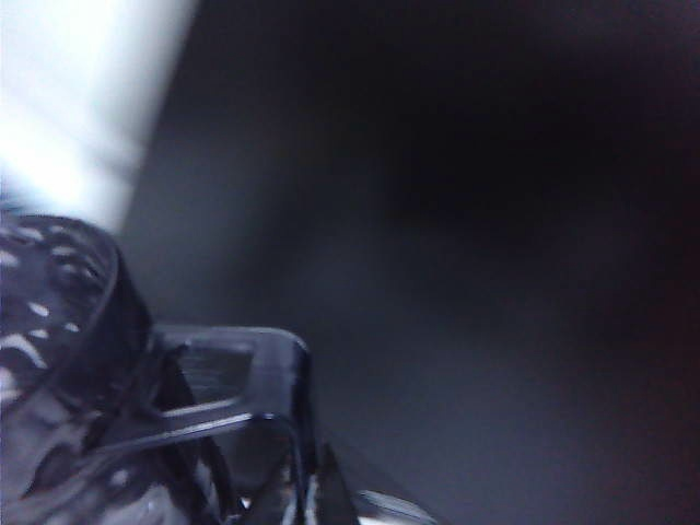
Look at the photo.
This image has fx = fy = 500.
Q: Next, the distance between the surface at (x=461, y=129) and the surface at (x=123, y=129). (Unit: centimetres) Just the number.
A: 31.8
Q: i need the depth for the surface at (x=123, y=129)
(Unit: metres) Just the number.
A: 0.413
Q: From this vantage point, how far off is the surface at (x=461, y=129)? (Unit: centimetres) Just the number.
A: 20.7
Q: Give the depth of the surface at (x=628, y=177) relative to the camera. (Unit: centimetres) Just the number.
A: 19.0
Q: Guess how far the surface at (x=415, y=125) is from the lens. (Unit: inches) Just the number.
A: 8.4
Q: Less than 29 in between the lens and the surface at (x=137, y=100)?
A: Yes
